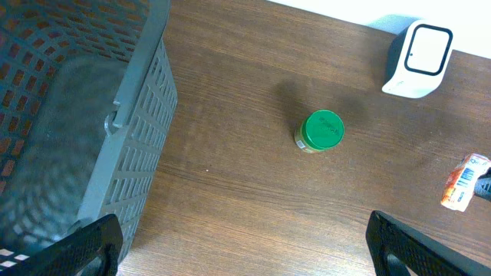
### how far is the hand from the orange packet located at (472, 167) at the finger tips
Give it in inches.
15.5in

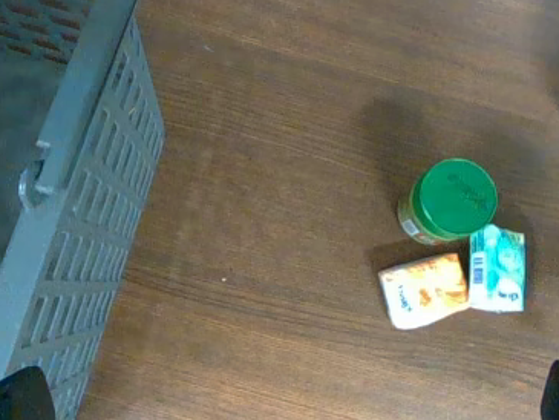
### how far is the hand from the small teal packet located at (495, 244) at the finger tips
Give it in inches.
15.9in

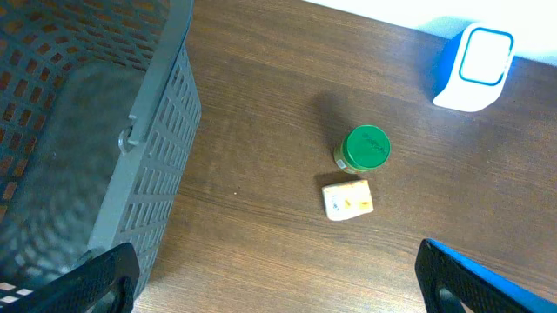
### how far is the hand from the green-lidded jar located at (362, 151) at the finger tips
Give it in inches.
13.8in

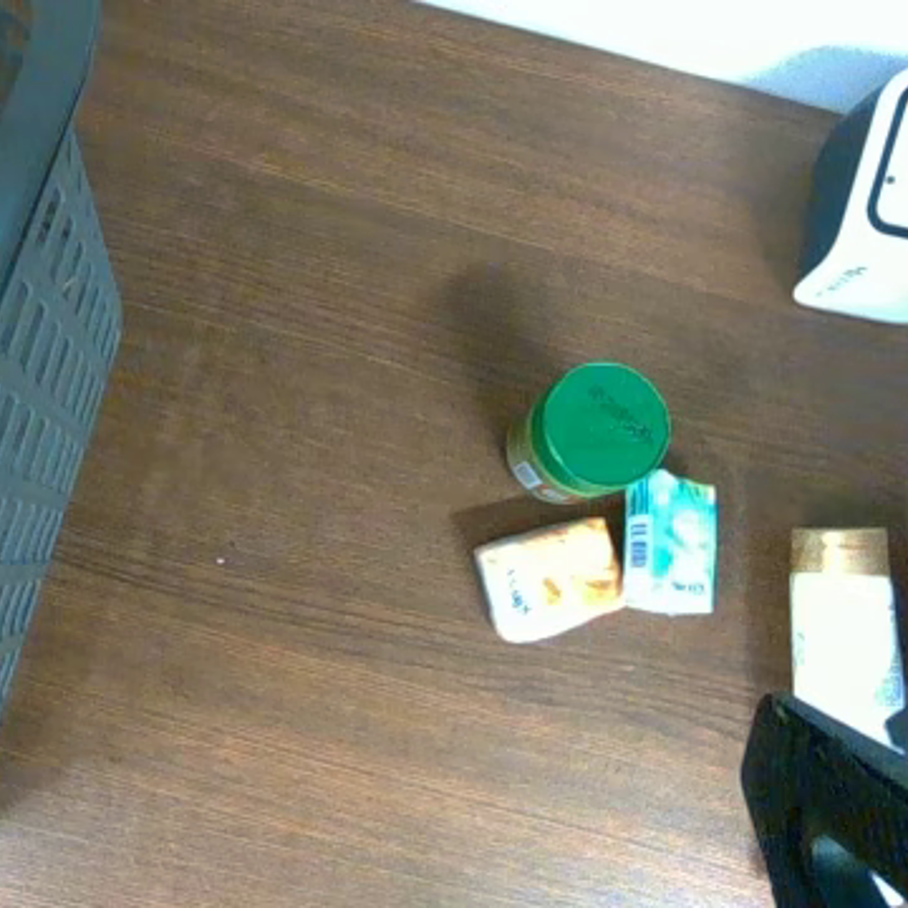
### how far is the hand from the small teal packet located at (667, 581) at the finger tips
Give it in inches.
15.8in

